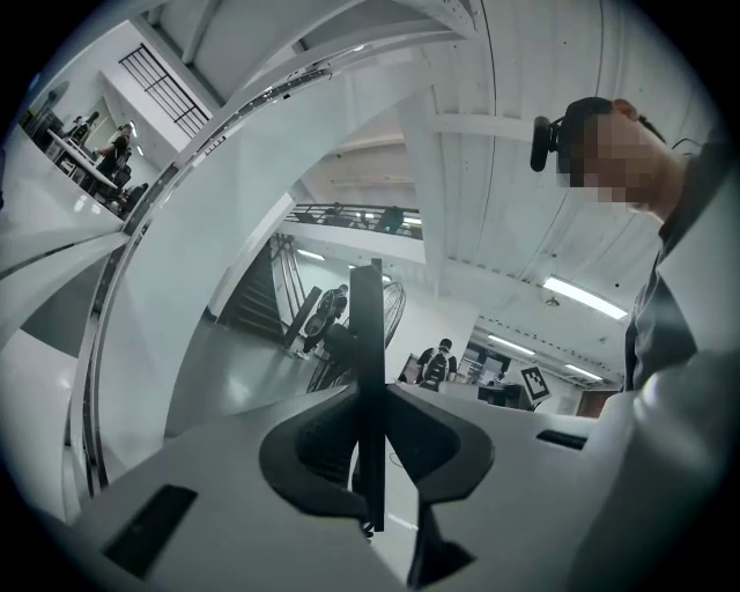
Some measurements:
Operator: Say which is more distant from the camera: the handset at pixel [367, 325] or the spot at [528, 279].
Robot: the spot at [528, 279]
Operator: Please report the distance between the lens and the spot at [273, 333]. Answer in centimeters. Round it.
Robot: ~288 centimeters
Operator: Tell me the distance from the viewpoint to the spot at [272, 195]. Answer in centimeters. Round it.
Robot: ~44 centimeters
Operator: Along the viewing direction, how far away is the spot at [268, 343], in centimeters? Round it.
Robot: ~268 centimeters
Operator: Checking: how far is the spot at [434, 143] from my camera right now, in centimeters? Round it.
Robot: ~118 centimeters
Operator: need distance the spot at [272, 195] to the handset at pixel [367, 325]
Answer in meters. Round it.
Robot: ~0.54 meters
